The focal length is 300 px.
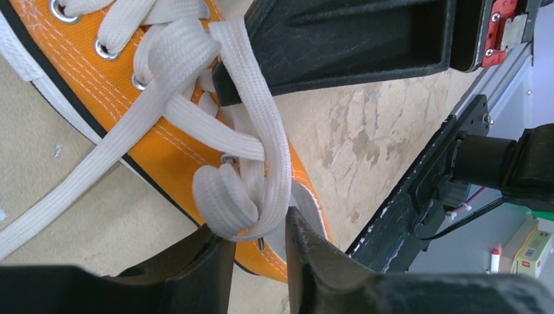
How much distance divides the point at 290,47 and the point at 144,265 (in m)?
0.081

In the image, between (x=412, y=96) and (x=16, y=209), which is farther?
(x=412, y=96)

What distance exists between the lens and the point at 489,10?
0.086 metres

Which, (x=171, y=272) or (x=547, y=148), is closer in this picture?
(x=171, y=272)

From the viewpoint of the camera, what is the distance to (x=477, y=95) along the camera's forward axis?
0.426 m

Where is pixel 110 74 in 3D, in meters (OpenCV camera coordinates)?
(-0.066, -0.032, 0.120)

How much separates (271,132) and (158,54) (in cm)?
4.2

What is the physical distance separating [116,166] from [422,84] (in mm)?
319

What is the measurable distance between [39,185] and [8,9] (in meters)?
0.078

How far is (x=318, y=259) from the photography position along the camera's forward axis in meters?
0.083

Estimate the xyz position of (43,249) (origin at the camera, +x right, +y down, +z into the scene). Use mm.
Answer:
(-117, 46, 149)

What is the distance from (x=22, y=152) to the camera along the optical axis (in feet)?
0.452

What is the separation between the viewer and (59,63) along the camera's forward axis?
0.115m

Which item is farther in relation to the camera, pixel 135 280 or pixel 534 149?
pixel 534 149

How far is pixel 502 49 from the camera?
0.298 ft

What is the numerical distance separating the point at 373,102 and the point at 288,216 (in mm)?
203

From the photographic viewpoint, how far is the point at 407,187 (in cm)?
35.6

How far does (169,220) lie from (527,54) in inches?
24.83

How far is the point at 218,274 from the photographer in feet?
0.299

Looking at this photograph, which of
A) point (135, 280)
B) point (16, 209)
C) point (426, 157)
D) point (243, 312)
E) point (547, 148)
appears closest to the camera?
point (135, 280)

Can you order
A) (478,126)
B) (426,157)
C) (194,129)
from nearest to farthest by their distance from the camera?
(194,129) < (426,157) < (478,126)

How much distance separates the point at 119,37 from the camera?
114 mm

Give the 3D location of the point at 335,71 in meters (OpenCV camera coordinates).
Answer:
(0.021, -0.031, 0.110)
